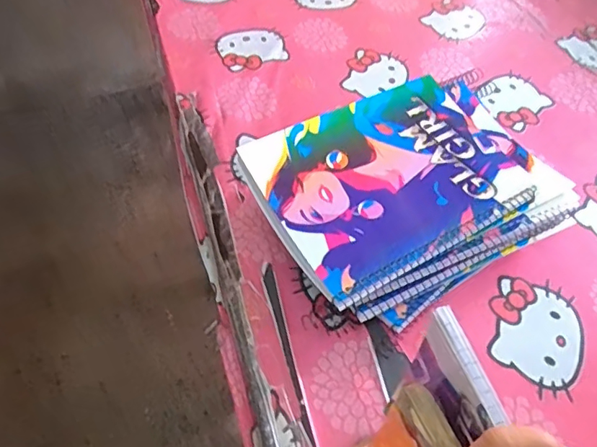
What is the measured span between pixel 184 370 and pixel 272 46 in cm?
95.1

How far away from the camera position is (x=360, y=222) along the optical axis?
1.290 feet

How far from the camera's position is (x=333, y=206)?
0.399 m

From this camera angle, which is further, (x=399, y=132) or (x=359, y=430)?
(x=399, y=132)

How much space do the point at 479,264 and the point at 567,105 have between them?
269 millimetres

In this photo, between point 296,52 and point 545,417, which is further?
point 296,52

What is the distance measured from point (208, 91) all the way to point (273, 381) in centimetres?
31.2

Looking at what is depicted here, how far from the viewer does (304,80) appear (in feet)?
1.885

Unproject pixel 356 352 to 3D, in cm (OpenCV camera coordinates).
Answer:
(4.2, 9.5, 38.7)

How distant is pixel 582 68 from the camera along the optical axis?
2.005ft

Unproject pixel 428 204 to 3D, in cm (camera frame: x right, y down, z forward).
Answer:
(10.0, -1.5, 40.6)

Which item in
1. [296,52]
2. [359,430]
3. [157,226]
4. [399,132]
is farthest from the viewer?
[157,226]

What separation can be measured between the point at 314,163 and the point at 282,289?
102 mm

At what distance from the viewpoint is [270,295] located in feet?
1.350

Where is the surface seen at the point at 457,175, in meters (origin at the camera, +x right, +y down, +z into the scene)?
(0.127, -0.038, 0.423)

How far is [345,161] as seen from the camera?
1.386 feet

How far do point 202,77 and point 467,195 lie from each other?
308 mm

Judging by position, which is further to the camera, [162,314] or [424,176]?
[162,314]

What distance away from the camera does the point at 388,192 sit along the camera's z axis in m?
0.411

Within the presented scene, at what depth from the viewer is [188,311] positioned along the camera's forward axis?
137.8 centimetres

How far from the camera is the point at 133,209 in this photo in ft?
5.323

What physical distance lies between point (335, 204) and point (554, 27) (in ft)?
1.464

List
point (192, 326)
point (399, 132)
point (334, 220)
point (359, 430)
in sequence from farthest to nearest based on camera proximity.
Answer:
point (192, 326) → point (399, 132) → point (334, 220) → point (359, 430)
